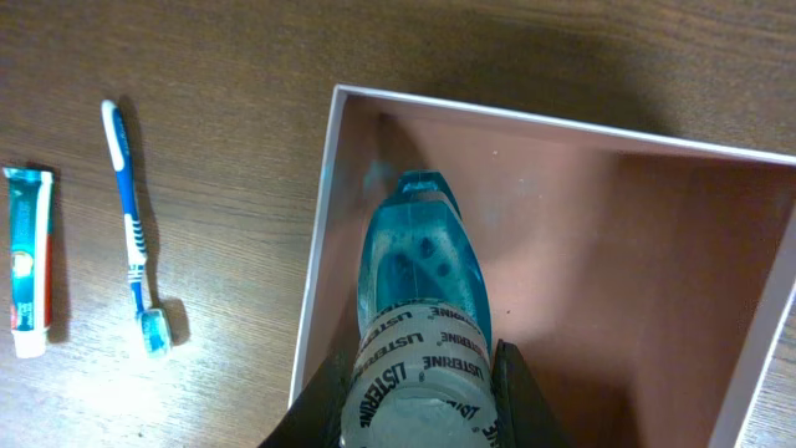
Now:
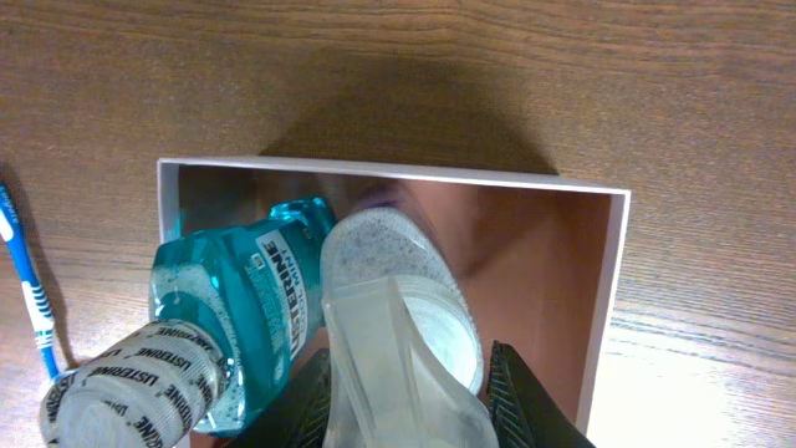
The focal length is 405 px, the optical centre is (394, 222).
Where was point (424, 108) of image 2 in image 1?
[562, 82]
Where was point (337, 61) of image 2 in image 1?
[479, 25]
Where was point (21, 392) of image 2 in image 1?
[101, 325]
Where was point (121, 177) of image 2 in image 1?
[237, 120]
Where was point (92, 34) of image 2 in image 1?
out of view
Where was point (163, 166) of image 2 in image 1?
[339, 93]
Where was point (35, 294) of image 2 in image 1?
[135, 228]
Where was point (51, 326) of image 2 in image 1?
[143, 262]
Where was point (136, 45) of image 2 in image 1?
out of view
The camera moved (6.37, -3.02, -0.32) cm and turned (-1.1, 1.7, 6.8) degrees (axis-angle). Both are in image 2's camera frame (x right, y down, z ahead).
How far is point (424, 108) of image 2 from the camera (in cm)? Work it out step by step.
Same point in image 1: (562, 82)
Lens distortion: small
With the camera's turn undone = (562, 82) rotated by (1.1, -1.7, -6.8) degrees = (531, 57)
Parallax in x = 531 - 424 = 107 px
Pixels from centre = 531 - 394 = 137 px
Depth = (focal length × move right - pixels from centre × move ahead) / parallax = (405 × 6.37 - 137 × (-0.32)) / 107 = (2579.85 - (-43.84)) / 107 = 2623.69 / 107 = 24.5 cm
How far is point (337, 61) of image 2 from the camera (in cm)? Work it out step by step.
Same point in image 1: (479, 25)
Lens distortion: small
With the camera's turn undone = (479, 25) rotated by (1.1, -1.7, -6.8) degrees = (443, 8)
Parallax in x = 443 - 337 = 106 px
Pixels from centre = 443 - 394 = 49 px
Depth = (focal length × move right - pixels from centre × move ahead) / parallax = (405 × 6.37 - 49 × (-0.32)) / 106 = (2579.85 - (-15.68)) / 106 = 2595.53 / 106 = 24.5 cm
